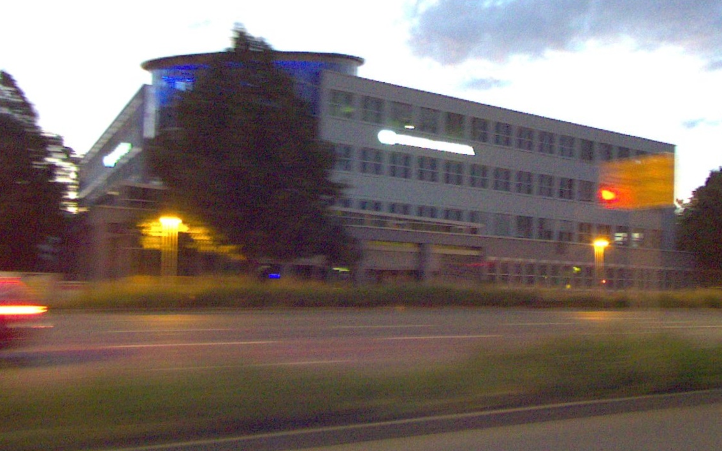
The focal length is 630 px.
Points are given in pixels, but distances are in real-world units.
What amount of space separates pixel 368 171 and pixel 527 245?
46.8ft

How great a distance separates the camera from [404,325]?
18.5 meters

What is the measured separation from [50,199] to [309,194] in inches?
550

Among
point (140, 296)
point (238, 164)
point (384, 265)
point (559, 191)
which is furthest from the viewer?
point (559, 191)

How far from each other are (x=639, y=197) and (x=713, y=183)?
215 feet

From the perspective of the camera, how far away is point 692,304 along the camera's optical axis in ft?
112

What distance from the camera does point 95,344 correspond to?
1228cm

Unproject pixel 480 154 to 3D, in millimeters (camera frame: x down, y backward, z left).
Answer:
(-5489, -52208, -9742)

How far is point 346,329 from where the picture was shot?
16.4 meters

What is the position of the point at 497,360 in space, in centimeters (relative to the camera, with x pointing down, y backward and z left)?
(158, -763, -166)

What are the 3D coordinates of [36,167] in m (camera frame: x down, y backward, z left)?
(-2.84, -31.90, 16.64)

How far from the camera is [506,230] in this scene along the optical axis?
5340cm

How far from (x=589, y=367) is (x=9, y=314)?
8.10 meters

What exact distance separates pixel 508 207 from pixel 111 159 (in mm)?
36991

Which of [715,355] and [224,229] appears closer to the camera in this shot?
[715,355]

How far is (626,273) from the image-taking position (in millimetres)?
53006

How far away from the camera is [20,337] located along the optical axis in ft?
29.8

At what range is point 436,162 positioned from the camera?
5080 cm

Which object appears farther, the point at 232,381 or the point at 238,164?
the point at 238,164

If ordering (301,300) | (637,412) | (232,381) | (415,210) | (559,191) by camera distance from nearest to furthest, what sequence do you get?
(232,381)
(637,412)
(301,300)
(415,210)
(559,191)

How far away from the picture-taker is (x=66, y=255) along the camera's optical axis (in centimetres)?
4456

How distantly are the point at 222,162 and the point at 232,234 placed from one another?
3999 millimetres

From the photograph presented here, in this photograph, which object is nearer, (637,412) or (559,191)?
(637,412)
